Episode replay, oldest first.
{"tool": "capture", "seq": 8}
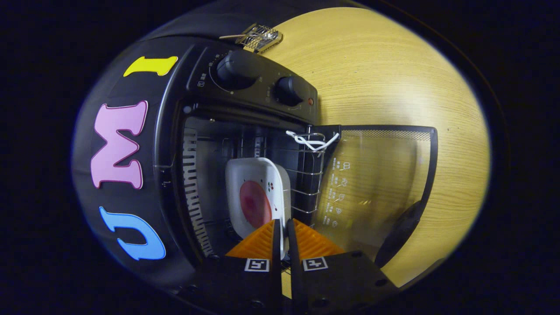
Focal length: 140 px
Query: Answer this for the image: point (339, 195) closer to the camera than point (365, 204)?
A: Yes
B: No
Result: B
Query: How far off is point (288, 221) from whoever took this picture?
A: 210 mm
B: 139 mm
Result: B
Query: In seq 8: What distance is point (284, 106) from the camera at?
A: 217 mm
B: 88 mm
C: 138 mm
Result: C
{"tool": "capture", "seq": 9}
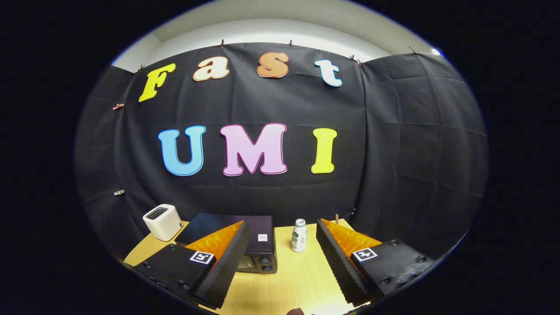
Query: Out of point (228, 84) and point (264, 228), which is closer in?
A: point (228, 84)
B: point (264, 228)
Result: B
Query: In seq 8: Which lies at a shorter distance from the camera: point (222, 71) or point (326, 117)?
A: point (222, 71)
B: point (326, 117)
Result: A
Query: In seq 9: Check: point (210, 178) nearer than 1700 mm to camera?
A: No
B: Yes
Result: B
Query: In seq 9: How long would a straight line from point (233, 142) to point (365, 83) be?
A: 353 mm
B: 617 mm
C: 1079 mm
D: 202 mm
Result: C
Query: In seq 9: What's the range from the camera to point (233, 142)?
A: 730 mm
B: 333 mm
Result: A
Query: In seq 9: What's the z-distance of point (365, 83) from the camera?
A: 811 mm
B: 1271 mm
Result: A
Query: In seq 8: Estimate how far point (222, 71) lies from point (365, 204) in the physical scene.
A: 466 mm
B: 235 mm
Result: B
